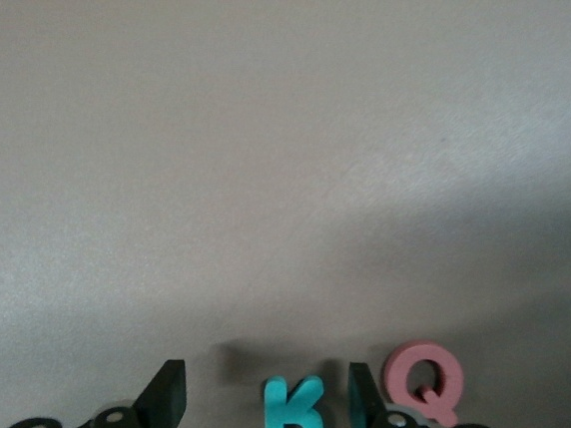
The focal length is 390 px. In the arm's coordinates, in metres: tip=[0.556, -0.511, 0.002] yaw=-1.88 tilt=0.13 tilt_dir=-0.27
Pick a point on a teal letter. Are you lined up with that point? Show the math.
Teal letter: at (292, 424)
Where the gripper would land: (266, 389)
Error right in the image ~ 0.011 m
Error up in the image ~ -0.018 m
Image right, in the arm's axes = (cos(yaw), sin(yaw)) = (cos(-1.88), sin(-1.88)) = (-0.304, -0.953)
Image up, in the arm's axes = (-sin(yaw), cos(yaw)) = (0.953, -0.304)
Move = error right * image right + error up * image up = 0.011 * (-0.304, -0.953) + (-0.018) * (0.953, -0.304) = (-0.020, -0.005) m
New position = tip + move = (0.556, -0.511) + (-0.020, -0.005) = (0.536, -0.516) m
Length of the move = sqrt((-0.020)**2 + (-0.005)**2) = 0.021 m
Lined up (within 0.02 m)? 0.021 >= 0.02, so no
